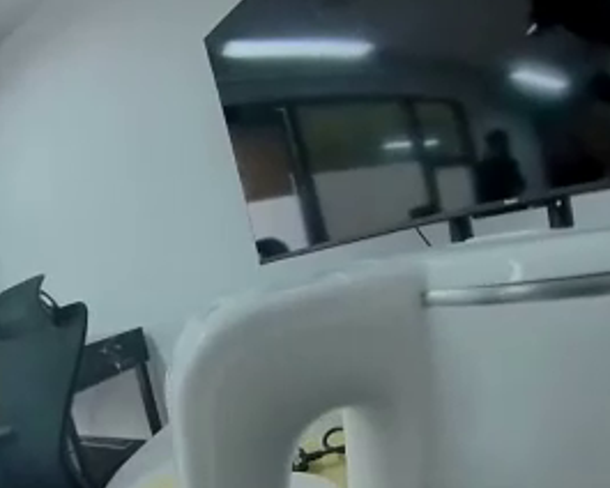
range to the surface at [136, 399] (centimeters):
122
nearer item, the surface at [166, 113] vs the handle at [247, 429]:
handle at [247, 429]
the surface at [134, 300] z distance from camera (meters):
1.26
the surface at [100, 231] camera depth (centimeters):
131
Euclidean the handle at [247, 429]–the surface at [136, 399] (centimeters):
145
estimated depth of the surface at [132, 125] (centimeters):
128
